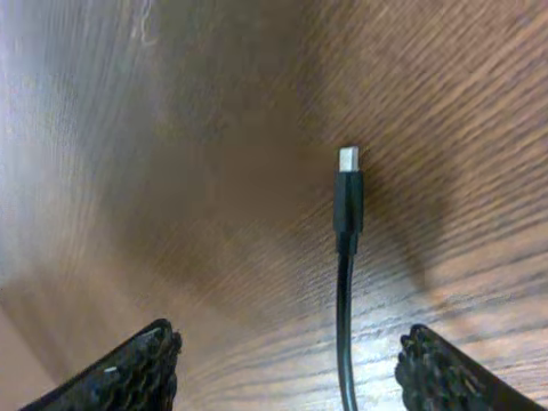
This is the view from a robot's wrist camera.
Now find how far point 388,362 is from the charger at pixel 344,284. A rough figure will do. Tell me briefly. Straight line: 4 cm.
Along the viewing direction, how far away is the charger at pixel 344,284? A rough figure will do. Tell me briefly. About 13 cm from the camera.
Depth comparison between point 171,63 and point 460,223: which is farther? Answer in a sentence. I think point 171,63.
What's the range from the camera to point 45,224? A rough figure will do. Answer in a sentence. The camera is 37 cm from point 45,224.
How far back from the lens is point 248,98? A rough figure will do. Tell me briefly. 13 cm.
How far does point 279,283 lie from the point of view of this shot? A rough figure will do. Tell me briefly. 17 cm from the camera.
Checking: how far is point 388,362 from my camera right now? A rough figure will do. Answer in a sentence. The camera is 14 cm from point 388,362.
